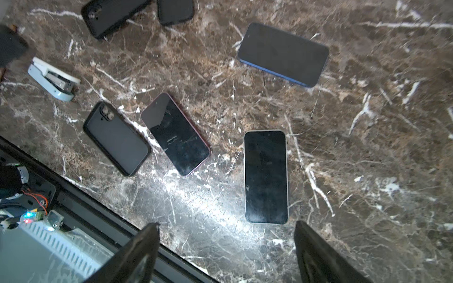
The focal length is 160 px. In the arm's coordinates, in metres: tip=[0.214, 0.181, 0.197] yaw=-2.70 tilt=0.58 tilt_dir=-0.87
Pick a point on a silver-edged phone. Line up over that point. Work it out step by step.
Silver-edged phone: at (266, 176)
Where the gripper would land: (242, 181)
Gap right in the picture ≈ 0.041 m
Gap up in the picture ≈ 0.009 m
Picture right, in the arm's axes = (cos(yaw), sin(yaw)) = (cos(-2.70), sin(-2.70)) = (-0.904, -0.427)
Picture up, in the arm's axes = (-sin(yaw), cos(yaw)) = (0.427, -0.904)
Move = gap right × picture right + gap up × picture up = 0.041 × (-0.904, -0.427) + 0.009 × (0.427, -0.904) = (-0.033, -0.026) m
New position = tip + move = (0.214, 0.181) + (-0.033, -0.026) = (0.181, 0.155) m
Length of the move = √((-0.033)² + (-0.026)²) = 0.042 m
Already lined up (within 0.02 m)? 0.042 ≥ 0.02, so no
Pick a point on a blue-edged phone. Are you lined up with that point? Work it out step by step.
Blue-edged phone: at (283, 53)
Where the gripper would land: (242, 181)
Gap right in the picture ≈ 0.074 m
Gap up in the picture ≈ 0.207 m
Picture right, in the arm's axes = (cos(yaw), sin(yaw)) = (cos(-2.70), sin(-2.70)) = (-0.904, -0.427)
Picture up, in the arm's axes = (-sin(yaw), cos(yaw)) = (0.427, -0.904)
Move = gap right × picture right + gap up × picture up = 0.074 × (-0.904, -0.427) + 0.207 × (0.427, -0.904) = (0.021, -0.219) m
New position = tip + move = (0.214, 0.181) + (0.021, -0.219) = (0.235, -0.038) m
Length of the move = √(0.021² + (-0.219)²) = 0.220 m
Lined up (within 0.02 m)? 0.220 ≥ 0.02, so no
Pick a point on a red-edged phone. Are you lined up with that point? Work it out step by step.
Red-edged phone: at (175, 133)
Where the gripper would land: (242, 181)
Gap right in the picture ≈ -0.123 m
Gap up in the picture ≈ 0.080 m
Picture right, in the arm's axes = (cos(yaw), sin(yaw)) = (cos(-2.70), sin(-2.70)) = (-0.904, -0.427)
Picture up, in the arm's axes = (-sin(yaw), cos(yaw)) = (0.427, -0.904)
Move = gap right × picture right + gap up × picture up = -0.123 × (-0.904, -0.427) + 0.080 × (0.427, -0.904) = (0.145, -0.020) m
New position = tip + move = (0.214, 0.181) + (0.145, -0.020) = (0.359, 0.161) m
Length of the move = √(0.145² + (-0.020)²) = 0.146 m
Lined up (within 0.02 m)? 0.146 ≥ 0.02, so no
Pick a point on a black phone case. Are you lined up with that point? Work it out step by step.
Black phone case: at (115, 138)
Where the gripper would land: (242, 181)
Gap right in the picture ≈ -0.258 m
Gap up in the picture ≈ 0.074 m
Picture right, in the arm's axes = (cos(yaw), sin(yaw)) = (cos(-2.70), sin(-2.70)) = (-0.904, -0.427)
Picture up, in the arm's axes = (-sin(yaw), cos(yaw)) = (0.427, -0.904)
Move = gap right × picture right + gap up × picture up = -0.258 × (-0.904, -0.427) + 0.074 × (0.427, -0.904) = (0.265, 0.043) m
New position = tip + move = (0.214, 0.181) + (0.265, 0.043) = (0.479, 0.224) m
Length of the move = √(0.265² + 0.043²) = 0.268 m
Lined up (within 0.02 m)? 0.268 ≥ 0.02, so no
